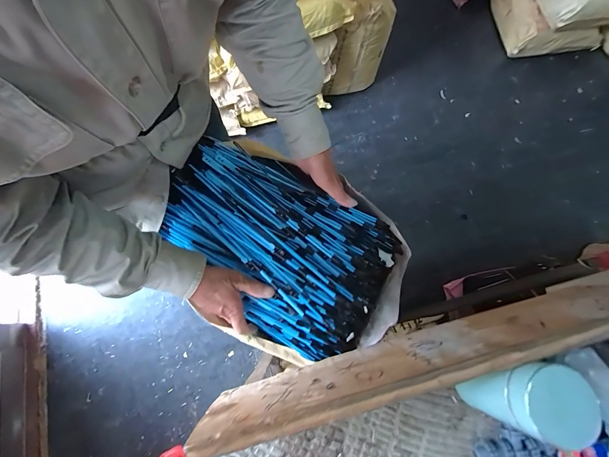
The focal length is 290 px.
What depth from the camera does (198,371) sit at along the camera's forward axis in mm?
990

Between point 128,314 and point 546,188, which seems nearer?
point 128,314

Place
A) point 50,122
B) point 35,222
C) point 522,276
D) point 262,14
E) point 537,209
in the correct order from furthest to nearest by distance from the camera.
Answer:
point 537,209 → point 522,276 → point 262,14 → point 35,222 → point 50,122

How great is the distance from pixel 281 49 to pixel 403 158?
1046 millimetres

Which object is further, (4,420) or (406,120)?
(406,120)

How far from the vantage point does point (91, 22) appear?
0.146m

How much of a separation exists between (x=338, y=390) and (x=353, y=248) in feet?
0.698

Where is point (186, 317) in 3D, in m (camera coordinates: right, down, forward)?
(-0.431, 0.324, 1.043)

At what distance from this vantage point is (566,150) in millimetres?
1261

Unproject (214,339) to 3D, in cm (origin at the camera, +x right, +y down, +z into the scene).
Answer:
(-32.9, 40.0, 104.1)

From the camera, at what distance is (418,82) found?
1.565m

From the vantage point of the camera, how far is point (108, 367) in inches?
38.17

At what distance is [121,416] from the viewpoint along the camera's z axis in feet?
3.047

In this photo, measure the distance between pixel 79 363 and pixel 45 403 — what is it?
13.0cm

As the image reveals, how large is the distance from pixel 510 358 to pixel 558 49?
1.795 m

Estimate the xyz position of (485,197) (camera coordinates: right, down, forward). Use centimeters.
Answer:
(75.1, -12.9, 121.1)

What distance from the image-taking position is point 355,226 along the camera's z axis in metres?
0.460

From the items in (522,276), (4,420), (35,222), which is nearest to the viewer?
(35,222)

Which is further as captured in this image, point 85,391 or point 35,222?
point 85,391

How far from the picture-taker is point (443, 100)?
4.471ft

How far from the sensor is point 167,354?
997mm

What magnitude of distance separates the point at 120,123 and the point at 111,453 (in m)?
1.138

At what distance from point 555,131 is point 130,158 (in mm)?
1711
